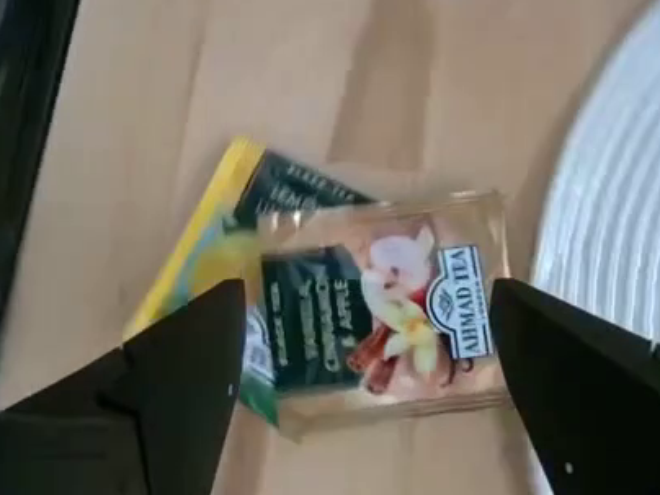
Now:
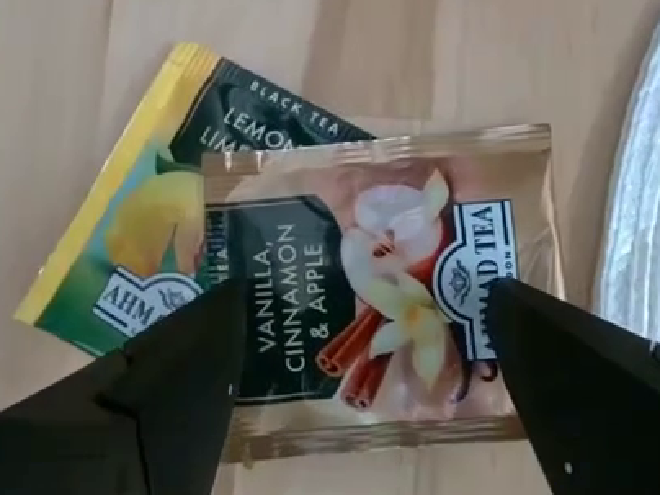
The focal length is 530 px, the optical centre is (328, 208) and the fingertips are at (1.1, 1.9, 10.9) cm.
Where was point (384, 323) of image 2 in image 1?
[393, 334]
